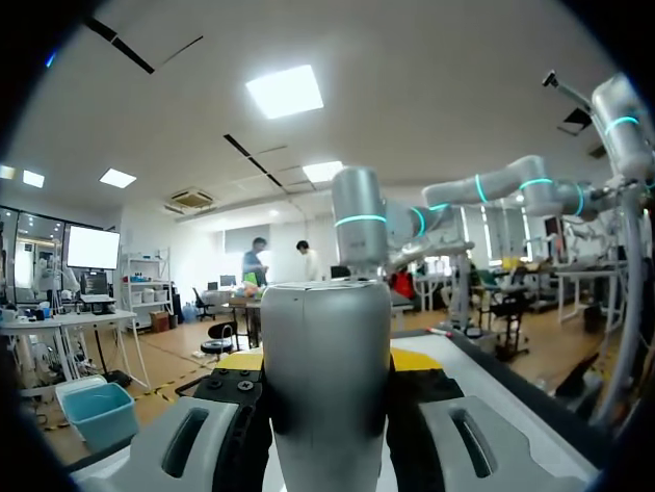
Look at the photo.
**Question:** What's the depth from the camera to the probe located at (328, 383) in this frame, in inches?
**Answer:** 2.6in

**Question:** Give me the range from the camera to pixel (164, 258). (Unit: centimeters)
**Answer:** 405.6cm

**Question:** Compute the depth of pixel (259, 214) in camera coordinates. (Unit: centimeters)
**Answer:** 493.7cm

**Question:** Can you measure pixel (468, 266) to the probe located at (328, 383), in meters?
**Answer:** 2.443m

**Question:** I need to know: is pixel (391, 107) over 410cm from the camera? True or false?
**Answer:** false

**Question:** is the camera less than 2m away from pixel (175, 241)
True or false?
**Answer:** false

